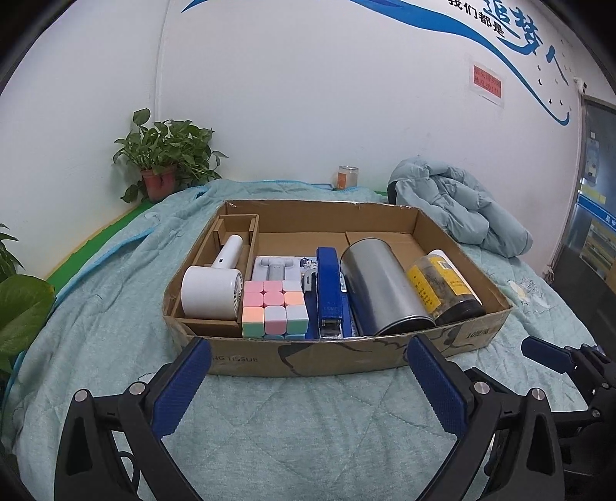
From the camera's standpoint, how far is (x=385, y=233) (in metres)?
0.553

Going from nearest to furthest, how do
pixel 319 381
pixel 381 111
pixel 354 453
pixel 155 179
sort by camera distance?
pixel 354 453, pixel 319 381, pixel 155 179, pixel 381 111

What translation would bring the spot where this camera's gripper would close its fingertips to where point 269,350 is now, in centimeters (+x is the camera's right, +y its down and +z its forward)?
(-3.6, 4.4, 8.5)

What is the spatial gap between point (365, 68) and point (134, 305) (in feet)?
3.802

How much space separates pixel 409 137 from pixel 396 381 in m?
1.077

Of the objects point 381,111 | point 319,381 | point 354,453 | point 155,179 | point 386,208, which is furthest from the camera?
point 381,111

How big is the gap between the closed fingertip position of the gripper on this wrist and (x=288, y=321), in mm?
76

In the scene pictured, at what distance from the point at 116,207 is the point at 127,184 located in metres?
0.116

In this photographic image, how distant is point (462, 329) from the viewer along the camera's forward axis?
0.236 metres

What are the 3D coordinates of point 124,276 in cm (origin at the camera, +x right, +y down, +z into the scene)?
(-35.0, 1.6, 35.4)

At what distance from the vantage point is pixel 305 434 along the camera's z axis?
0.193 m

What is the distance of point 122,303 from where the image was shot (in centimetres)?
30.9

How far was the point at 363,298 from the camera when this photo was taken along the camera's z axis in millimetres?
278

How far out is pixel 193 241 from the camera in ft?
1.615

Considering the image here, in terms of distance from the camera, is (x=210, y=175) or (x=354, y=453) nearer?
(x=354, y=453)

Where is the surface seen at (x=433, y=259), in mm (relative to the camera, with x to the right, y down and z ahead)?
(181, -12, 307)

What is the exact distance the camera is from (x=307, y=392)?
0.769ft

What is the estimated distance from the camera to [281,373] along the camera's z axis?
0.243 m

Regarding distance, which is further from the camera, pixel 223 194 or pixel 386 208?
pixel 223 194

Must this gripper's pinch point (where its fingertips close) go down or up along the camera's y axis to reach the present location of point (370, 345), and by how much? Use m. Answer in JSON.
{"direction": "down", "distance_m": 0.043}

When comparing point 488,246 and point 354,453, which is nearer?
point 354,453

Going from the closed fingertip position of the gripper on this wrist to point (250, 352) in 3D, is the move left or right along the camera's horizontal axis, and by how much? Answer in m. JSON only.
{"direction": "left", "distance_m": 0.055}

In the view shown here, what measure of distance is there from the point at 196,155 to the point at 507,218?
1124 mm

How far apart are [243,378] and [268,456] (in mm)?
97

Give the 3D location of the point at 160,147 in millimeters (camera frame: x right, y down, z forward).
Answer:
(-529, -431, 654)

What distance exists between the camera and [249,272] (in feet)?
1.013

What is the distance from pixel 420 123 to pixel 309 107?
0.532 metres
